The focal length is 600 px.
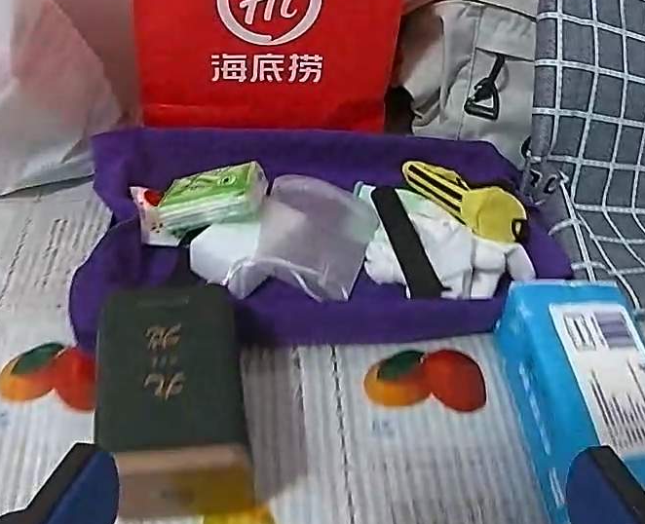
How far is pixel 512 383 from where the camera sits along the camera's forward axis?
38.6 centimetres

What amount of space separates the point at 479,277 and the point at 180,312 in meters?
0.216

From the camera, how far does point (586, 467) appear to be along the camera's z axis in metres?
0.103

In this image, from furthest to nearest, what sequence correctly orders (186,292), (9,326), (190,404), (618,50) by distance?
(618,50)
(9,326)
(186,292)
(190,404)

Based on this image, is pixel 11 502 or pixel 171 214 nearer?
pixel 11 502

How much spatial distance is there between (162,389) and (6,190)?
11.40 inches

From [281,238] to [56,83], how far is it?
22.5cm

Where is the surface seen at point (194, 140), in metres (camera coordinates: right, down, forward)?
(-0.113, -0.107, 0.515)

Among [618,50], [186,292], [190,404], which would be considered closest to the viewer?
[190,404]

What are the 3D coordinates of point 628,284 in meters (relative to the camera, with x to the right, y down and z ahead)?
(0.248, 0.017, 0.442)

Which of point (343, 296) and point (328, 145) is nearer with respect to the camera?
point (343, 296)

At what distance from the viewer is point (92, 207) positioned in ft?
1.598

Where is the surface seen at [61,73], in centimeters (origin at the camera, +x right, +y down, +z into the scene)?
(-21.2, -15.4, 43.8)

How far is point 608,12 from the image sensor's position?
1.539ft

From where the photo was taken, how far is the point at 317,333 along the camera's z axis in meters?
0.395

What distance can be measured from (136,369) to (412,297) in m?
0.187

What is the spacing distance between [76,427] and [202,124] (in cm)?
30.3

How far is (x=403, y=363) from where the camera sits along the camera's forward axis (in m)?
0.399

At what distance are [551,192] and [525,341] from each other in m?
0.190

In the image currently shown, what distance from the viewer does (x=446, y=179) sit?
1.491ft

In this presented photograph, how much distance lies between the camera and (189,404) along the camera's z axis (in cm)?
29.1

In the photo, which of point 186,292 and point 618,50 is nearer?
point 186,292

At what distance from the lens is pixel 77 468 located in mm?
96
